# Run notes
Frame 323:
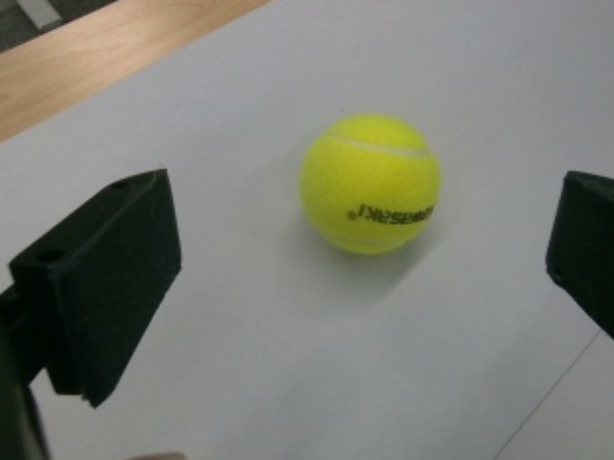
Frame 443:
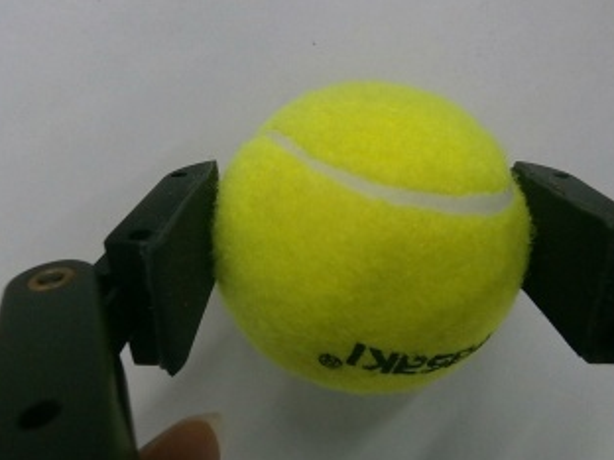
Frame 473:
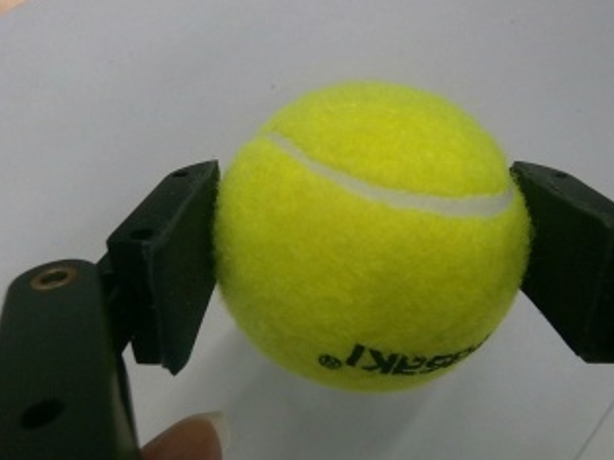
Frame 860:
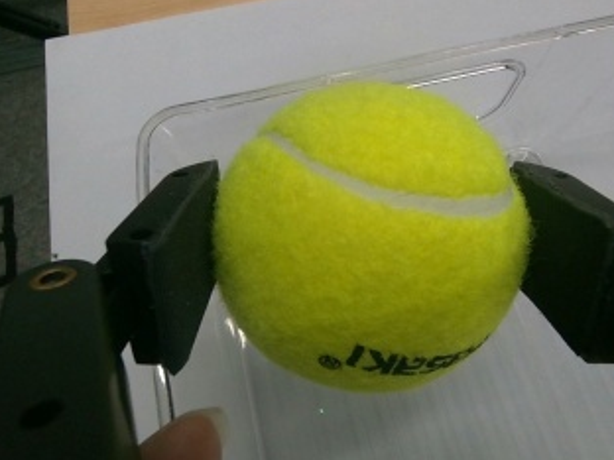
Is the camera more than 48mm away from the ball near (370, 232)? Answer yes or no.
yes
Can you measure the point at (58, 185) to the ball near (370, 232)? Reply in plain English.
approx 180mm
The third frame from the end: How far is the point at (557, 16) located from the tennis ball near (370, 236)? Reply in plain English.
I get 133mm.
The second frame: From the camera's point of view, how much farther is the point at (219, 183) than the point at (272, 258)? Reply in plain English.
The point at (219, 183) sits 21mm further back.
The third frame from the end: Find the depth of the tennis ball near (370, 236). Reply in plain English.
The depth is 75mm.
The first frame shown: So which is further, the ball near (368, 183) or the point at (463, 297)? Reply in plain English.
That would be the point at (463, 297).
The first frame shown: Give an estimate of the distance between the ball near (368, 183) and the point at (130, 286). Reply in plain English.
Around 115mm, point to point.
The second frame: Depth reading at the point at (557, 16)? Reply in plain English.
The point at (557, 16) sits about 147mm away.
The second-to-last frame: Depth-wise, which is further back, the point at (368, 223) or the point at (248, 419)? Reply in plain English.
I think the point at (248, 419).
